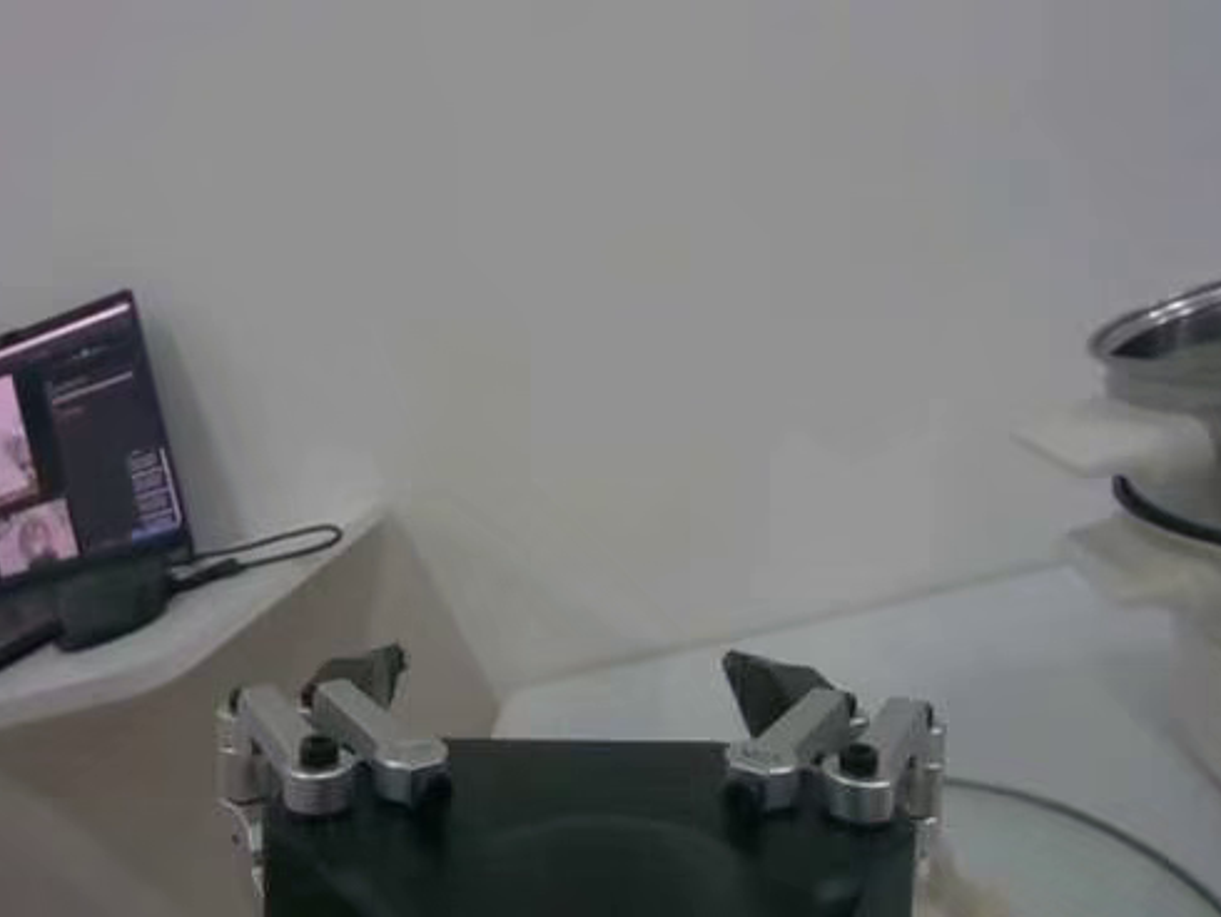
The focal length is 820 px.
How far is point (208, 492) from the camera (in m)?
0.82
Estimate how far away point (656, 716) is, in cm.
64.4
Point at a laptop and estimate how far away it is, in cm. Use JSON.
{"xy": [13, 444], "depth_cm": 82.3}
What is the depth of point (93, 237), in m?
0.80
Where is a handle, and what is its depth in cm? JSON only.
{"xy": [1132, 569], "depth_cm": 36.6}
